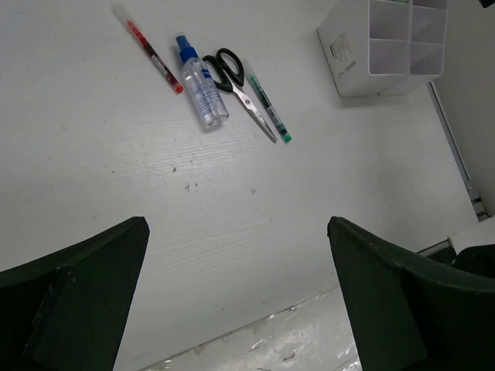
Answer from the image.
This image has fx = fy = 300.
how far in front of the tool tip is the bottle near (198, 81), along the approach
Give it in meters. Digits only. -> 0.274
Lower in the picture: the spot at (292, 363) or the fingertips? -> The spot at (292, 363).
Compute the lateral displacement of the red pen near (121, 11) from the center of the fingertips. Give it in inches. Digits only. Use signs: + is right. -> -6.4
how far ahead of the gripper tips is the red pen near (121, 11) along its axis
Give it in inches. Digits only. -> 13.9
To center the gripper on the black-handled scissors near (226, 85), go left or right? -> left
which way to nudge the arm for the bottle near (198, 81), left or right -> left
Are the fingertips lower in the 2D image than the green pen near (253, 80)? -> Yes.
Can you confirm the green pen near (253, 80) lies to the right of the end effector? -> Yes.
